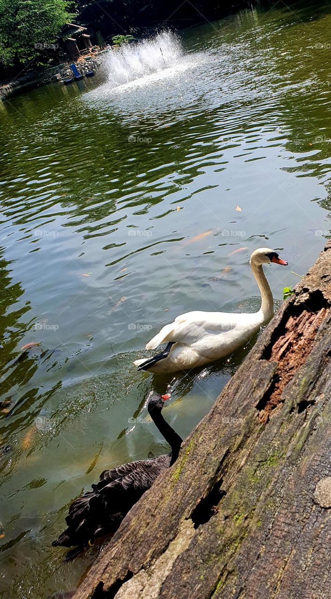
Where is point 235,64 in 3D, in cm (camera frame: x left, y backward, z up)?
(-301, -1930, 1005)

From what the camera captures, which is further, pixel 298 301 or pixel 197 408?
pixel 197 408

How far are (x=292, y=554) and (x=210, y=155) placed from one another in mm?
10311

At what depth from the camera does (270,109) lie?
12602 millimetres

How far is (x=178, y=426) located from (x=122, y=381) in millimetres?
1103

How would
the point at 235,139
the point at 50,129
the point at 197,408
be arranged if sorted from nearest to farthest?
the point at 197,408, the point at 235,139, the point at 50,129

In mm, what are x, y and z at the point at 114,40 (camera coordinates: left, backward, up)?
(6681, -59312, 34020)

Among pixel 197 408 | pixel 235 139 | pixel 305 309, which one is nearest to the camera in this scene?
pixel 305 309

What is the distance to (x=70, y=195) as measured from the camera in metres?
12.1

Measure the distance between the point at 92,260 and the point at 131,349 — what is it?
2.95m

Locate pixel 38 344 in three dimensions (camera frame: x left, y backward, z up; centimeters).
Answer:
(188, -667, -67)

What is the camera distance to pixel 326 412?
2.41 m

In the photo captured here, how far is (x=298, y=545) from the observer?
2025 mm

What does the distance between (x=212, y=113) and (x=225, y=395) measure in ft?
43.2

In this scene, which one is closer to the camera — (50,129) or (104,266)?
(104,266)

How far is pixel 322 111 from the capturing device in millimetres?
10750

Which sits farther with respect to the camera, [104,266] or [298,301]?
[104,266]

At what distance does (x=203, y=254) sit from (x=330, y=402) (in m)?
5.16

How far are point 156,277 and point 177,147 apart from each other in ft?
21.3

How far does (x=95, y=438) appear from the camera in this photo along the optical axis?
4852 mm

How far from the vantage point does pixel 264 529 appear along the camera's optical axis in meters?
2.14

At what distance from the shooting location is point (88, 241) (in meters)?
9.20

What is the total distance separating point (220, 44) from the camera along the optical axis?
90.4ft
